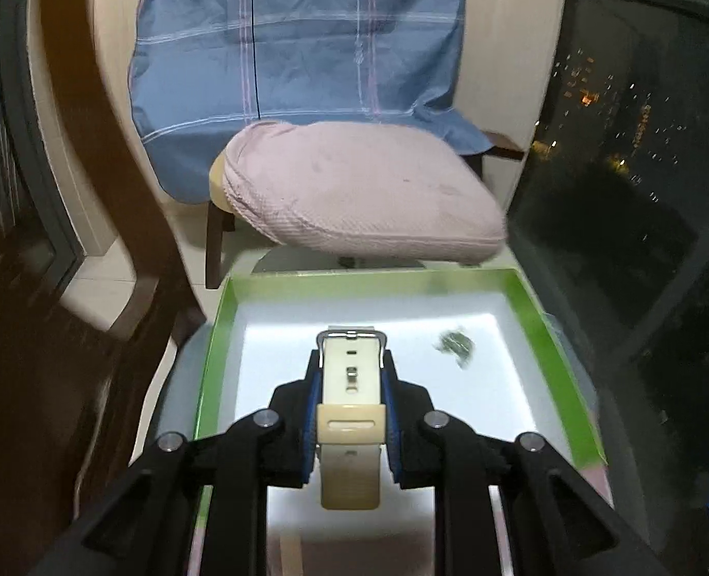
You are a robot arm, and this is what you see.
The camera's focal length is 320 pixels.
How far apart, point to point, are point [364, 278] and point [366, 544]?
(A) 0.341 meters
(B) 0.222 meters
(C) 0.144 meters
B
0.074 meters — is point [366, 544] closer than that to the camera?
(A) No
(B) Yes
A
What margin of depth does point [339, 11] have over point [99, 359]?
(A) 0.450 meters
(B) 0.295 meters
A
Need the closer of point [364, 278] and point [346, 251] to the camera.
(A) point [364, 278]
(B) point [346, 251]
A
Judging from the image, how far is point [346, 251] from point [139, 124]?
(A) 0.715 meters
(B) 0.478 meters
A
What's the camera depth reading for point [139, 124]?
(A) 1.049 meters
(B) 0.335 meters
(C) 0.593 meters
C
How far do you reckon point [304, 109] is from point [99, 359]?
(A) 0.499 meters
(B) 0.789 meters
B
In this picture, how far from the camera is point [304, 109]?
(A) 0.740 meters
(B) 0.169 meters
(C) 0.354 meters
A
